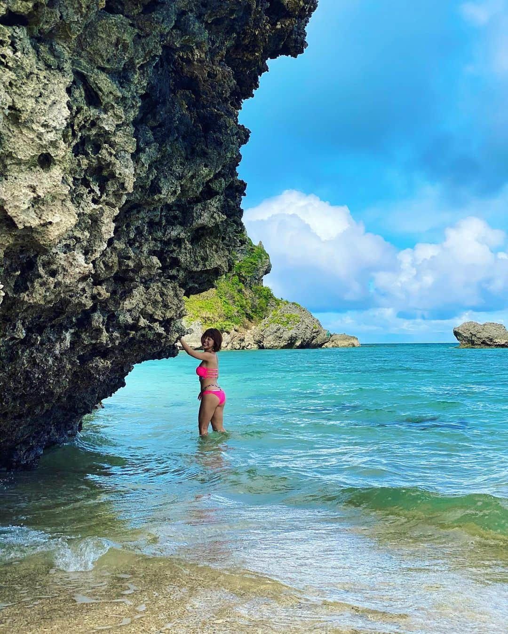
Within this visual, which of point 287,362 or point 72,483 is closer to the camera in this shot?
point 72,483

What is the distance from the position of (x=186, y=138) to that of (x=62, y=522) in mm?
4720

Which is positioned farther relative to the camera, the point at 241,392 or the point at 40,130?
the point at 241,392

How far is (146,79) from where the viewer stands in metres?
4.95

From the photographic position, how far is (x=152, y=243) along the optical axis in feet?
19.8

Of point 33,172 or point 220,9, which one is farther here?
point 220,9

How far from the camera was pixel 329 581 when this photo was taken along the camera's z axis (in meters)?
3.64

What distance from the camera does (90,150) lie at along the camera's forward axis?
4449 mm

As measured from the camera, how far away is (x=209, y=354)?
9406 mm

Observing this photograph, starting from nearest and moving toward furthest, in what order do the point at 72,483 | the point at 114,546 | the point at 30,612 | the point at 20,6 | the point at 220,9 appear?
the point at 30,612 < the point at 20,6 < the point at 114,546 < the point at 220,9 < the point at 72,483

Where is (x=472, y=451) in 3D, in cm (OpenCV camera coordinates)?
(426, 263, 922)

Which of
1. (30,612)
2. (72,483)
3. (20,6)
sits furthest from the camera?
(72,483)

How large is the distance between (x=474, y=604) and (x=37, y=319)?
4.51 metres

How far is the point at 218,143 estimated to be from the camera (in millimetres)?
6199

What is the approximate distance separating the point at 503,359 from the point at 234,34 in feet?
166

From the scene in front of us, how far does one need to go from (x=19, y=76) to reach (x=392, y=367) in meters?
36.8

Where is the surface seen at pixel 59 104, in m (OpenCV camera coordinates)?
(-1.55, -1.69, 3.77)

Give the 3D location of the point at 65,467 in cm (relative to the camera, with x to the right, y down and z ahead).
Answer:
(-302, 241, 757)

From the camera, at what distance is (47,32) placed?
12.9 feet

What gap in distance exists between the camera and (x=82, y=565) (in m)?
3.76

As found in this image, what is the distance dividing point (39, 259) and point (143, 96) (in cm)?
243

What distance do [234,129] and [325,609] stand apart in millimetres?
5511

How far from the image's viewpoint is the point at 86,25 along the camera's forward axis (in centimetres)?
427
